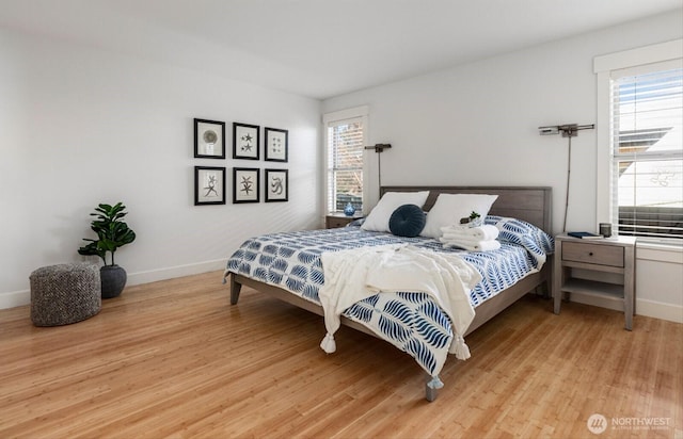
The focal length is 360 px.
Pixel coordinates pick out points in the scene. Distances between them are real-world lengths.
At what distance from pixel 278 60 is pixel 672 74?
363 cm

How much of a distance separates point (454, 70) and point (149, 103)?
3.53 m

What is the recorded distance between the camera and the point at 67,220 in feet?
12.0

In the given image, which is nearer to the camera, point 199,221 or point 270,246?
point 270,246

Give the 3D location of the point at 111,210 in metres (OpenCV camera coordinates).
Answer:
(-2.34, -0.09, 3.69)

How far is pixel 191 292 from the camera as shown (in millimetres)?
3818

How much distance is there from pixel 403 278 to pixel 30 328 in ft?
9.67

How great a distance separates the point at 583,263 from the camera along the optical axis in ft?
9.83

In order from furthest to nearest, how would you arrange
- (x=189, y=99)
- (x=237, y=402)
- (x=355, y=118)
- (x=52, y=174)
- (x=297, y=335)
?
(x=355, y=118) → (x=189, y=99) → (x=52, y=174) → (x=297, y=335) → (x=237, y=402)

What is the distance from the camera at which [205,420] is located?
1704 millimetres

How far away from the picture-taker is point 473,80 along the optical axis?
13.4ft

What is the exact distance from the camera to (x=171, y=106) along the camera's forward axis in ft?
14.1

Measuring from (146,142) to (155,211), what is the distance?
31.3 inches

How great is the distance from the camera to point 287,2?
111 inches

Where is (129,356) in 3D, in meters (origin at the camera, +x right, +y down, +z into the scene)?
(-1.38, 0.89, 2.37)

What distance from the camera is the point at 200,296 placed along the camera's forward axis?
144 inches

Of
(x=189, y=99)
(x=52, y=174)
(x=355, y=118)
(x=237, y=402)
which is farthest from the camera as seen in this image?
(x=355, y=118)

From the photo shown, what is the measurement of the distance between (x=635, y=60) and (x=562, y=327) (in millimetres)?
2340

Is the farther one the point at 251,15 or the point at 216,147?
the point at 216,147

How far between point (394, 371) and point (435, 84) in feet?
11.5

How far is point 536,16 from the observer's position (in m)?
3.00

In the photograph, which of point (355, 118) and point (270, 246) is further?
point (355, 118)

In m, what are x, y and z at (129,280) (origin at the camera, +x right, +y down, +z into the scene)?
(-2.37, 0.69, 4.07)
